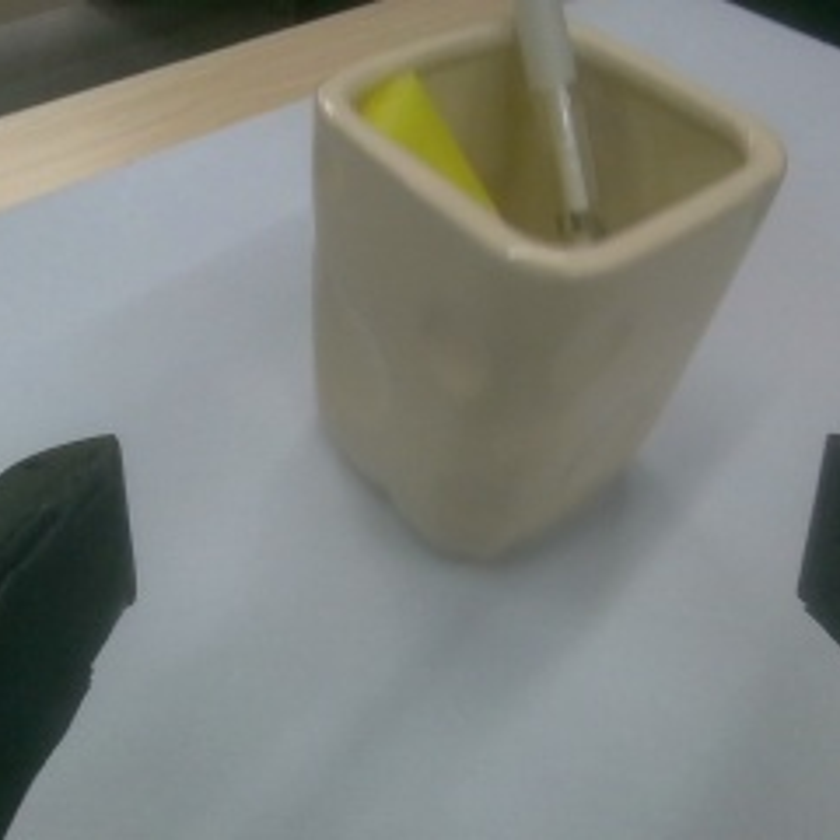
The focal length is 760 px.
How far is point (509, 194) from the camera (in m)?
0.213
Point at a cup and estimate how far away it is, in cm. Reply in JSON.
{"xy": [523, 299], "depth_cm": 13.5}
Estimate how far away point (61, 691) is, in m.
0.076
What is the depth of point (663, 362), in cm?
17.8
